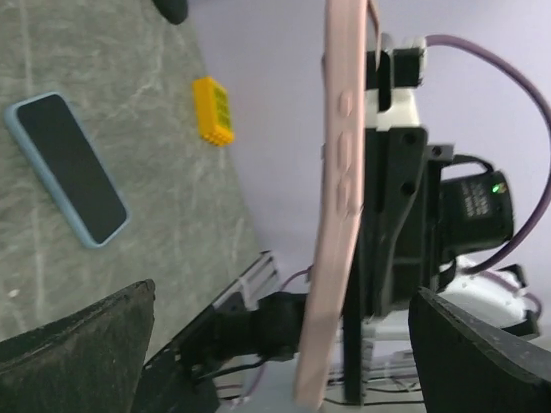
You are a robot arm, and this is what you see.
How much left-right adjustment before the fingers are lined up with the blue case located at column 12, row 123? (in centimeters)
24.7 centimeters left
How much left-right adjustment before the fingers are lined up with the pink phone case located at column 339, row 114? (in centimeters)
1.9 centimeters right
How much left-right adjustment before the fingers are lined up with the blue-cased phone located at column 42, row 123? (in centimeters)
23.5 centimeters left
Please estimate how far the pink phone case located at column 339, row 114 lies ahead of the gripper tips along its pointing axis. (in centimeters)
3.6 centimeters
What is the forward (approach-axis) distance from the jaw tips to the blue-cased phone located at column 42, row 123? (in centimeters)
25.4 centimeters
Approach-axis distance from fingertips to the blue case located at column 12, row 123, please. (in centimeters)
23.3 centimeters
